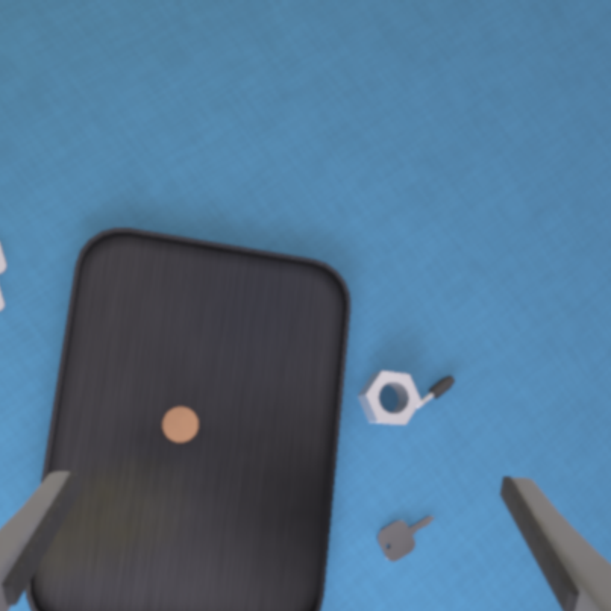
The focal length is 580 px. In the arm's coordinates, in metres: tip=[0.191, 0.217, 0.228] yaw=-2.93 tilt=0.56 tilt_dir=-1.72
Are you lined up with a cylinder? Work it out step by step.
Cylinder: at (181, 425)
Where the gripper would land: (195, 439)
Offset right in the picture ~ -0.013 m
Offset up in the picture ~ 0.010 m
Picture right, in the arm's axes = (cos(yaw), sin(yaw)) = (cos(-2.93), sin(-2.93)) = (-0.978, -0.210)
Picture up, in the arm's axes = (-sin(yaw), cos(yaw)) = (0.210, -0.978)
Move = offset right * picture right + offset up * picture up = -0.013 * (-0.978, -0.210) + 0.010 * (0.210, -0.978) = (0.015, -0.007) m
New position = tip + move = (0.191, 0.217) + (0.015, -0.007) = (0.206, 0.210) m
Length of the move = sqrt(0.015**2 + (-0.007)**2) = 0.017 m
Lined up (within 0.02 m)? 0.017 < 0.02, so yes
